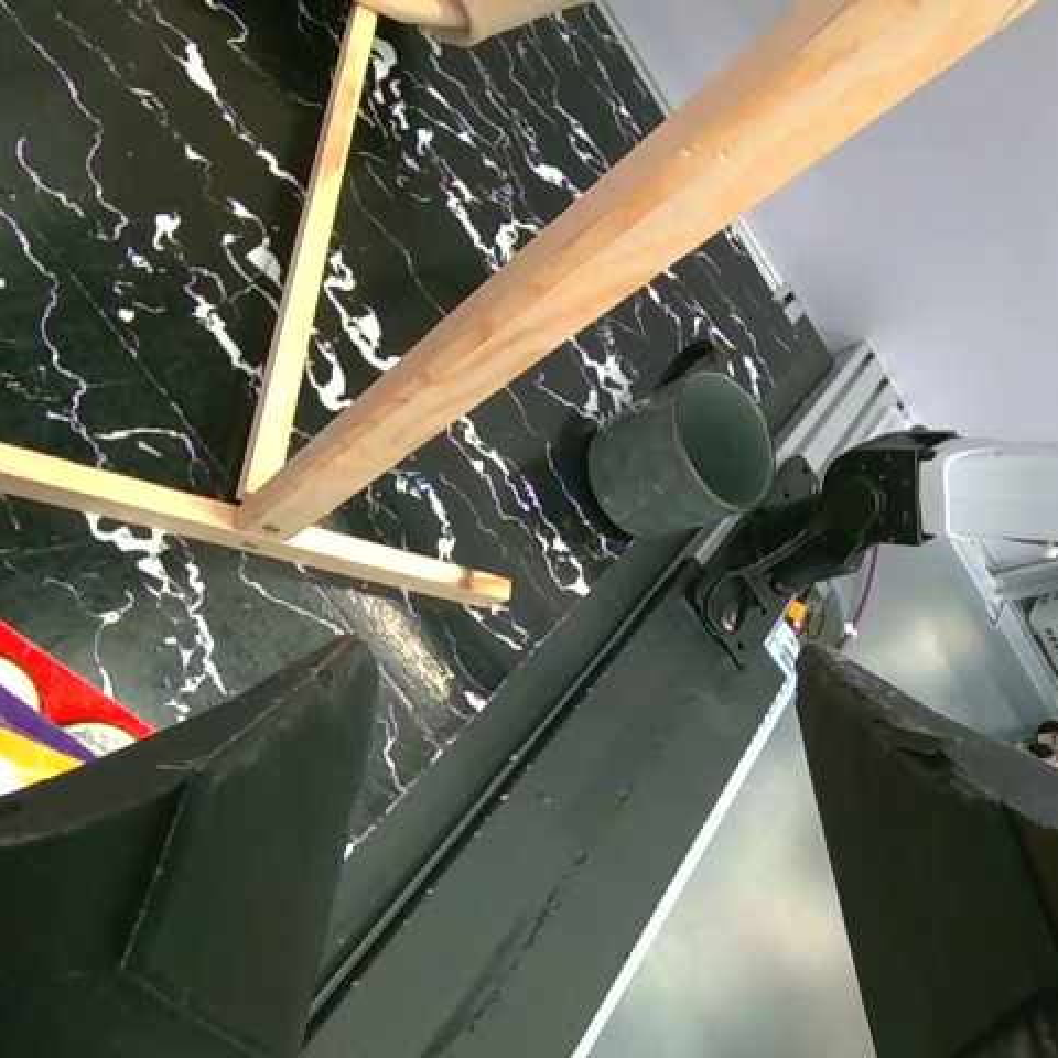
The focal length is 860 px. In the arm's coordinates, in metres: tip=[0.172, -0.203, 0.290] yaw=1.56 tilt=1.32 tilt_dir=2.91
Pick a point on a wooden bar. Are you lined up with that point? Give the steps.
Wooden bar: pixel (840, 60)
Going straight down, the gripper lands at: (156, 771)
Gap right in the picture: about 0.011 m
Gap up in the picture: about 0.099 m
Picture right, in the arm's axes = (cos(yaw), sin(yaw)) = (cos(1.56), sin(1.56)) = (0.011, 1.000)
Picture up, in the arm's axes = (-sin(yaw), cos(yaw)) = (-1.000, 0.011)
Move = gap right * picture right + gap up * picture up = 0.011 * (0.011, 1.000) + 0.099 * (-1.000, 0.011) = (-0.099, 0.012) m
Goal = tip + move = (0.172, -0.203) + (-0.099, 0.012) = (0.073, -0.191) m
Distance to move = sqrt((-0.099)^2 + 0.012^2) = 0.100 m
Lined up (within 0.02 m)? 0.100 >= 0.02, so no
